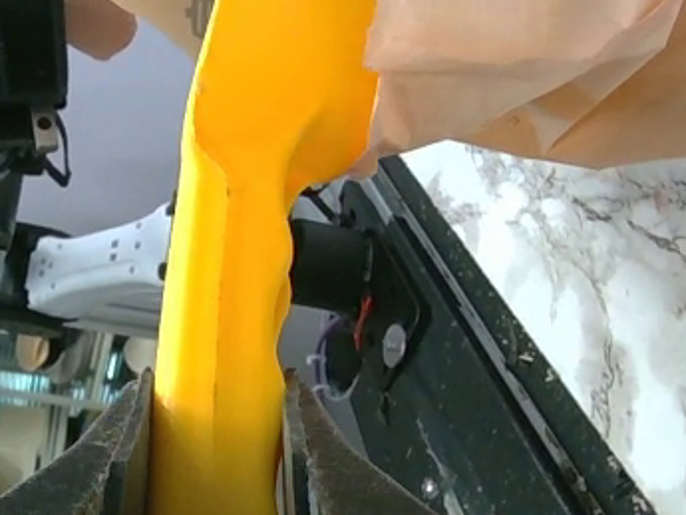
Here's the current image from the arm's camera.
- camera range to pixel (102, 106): 77 centimeters
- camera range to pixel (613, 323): 34 centimeters
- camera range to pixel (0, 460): 259 centimeters
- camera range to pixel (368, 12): 17 centimeters
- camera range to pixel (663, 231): 33 centimeters
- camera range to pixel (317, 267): 55 centimeters
